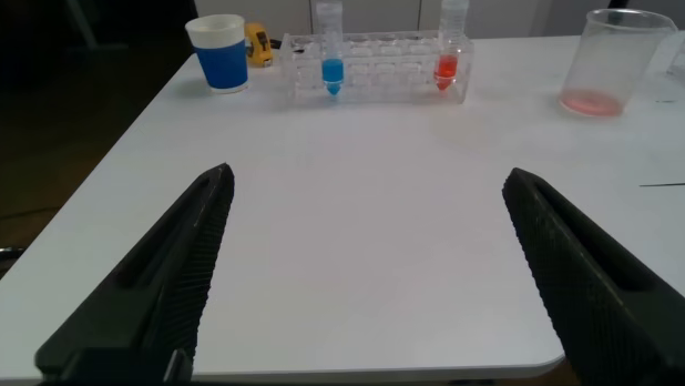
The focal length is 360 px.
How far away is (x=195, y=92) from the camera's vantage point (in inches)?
20.35

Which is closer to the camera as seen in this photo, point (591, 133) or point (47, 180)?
point (591, 133)

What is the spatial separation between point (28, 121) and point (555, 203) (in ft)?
8.988

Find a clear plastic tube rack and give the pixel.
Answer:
(374,82)

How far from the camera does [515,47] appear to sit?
0.608m

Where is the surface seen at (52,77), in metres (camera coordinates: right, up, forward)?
(-2.084, 0.832, 2.500)

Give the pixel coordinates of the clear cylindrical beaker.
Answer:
[613, 60]

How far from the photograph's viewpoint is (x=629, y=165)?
36.0cm

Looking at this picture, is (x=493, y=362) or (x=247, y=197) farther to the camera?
(x=247, y=197)

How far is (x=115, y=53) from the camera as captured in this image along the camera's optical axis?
9.140 ft

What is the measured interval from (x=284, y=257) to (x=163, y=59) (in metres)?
2.916

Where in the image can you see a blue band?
[221,51]

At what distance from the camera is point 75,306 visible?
25.2cm

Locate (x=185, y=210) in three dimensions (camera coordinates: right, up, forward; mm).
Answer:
(-40, -4, 90)

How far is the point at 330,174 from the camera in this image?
361mm

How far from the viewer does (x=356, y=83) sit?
0.461 m

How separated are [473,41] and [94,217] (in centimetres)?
62.4

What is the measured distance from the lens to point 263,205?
32.8 cm

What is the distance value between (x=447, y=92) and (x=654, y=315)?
1.453 feet
